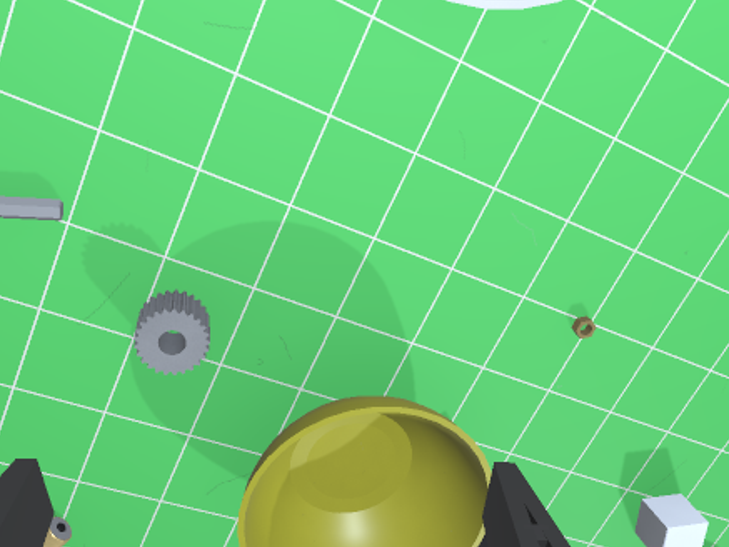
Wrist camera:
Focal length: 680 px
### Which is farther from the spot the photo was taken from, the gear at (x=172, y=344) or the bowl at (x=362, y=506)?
the bowl

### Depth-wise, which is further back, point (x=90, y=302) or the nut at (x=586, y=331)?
the nut at (x=586, y=331)

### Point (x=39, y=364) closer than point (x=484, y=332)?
yes

